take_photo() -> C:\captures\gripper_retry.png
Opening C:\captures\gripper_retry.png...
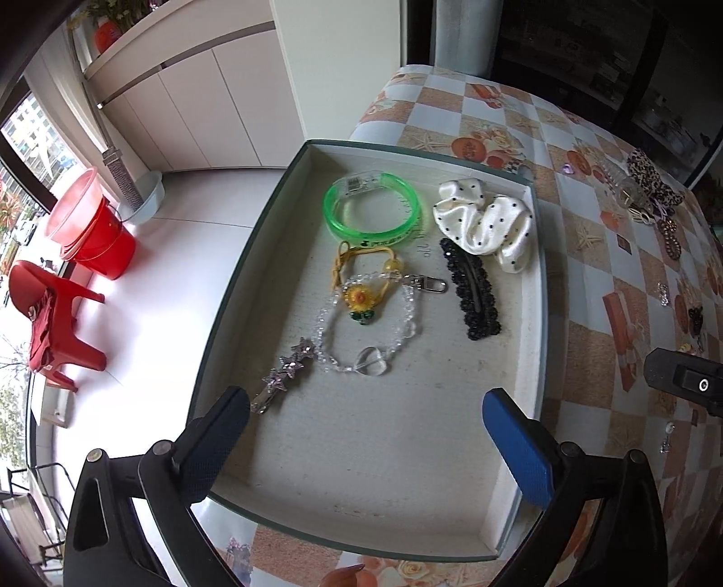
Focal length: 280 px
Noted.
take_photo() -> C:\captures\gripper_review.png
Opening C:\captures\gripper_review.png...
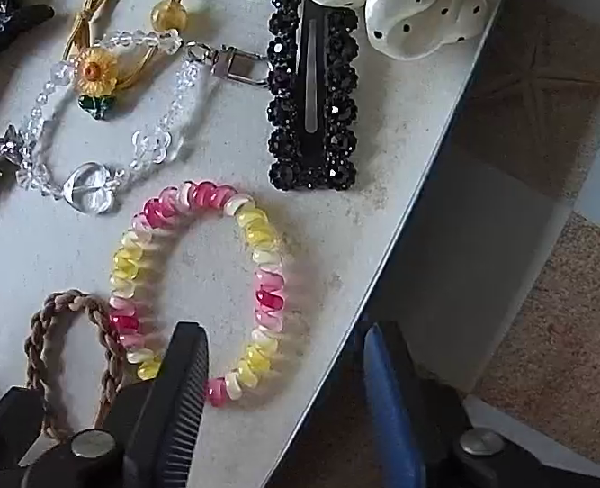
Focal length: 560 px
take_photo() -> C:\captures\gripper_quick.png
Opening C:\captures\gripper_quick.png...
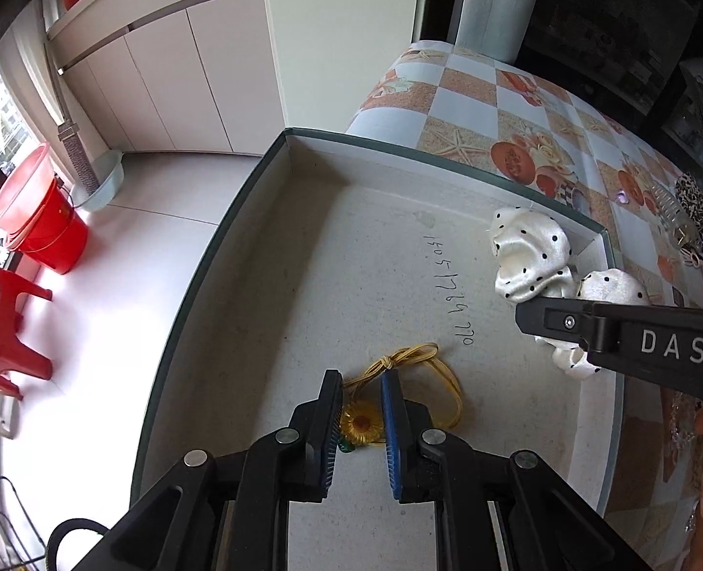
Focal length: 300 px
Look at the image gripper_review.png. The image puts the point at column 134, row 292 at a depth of 7 in.
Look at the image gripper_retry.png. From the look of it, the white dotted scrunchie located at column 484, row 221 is 7 in from the camera.
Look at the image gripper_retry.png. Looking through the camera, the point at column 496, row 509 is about 5 in away.
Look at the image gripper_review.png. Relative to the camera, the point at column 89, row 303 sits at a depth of 7 in.
